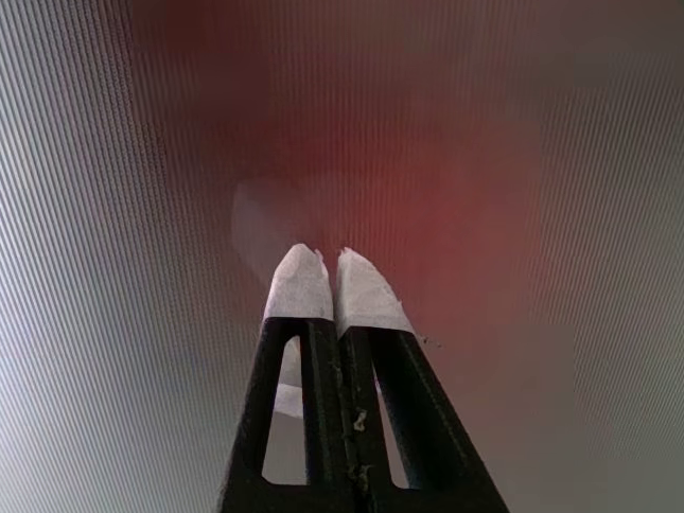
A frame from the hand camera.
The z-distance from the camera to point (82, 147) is 0.291 m.
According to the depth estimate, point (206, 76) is 0.276 m from the camera.
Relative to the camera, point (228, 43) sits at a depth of 0.268 m.
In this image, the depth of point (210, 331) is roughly 0.351 m.
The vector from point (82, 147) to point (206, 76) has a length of 0.065 m.
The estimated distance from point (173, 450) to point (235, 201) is 0.175 m.
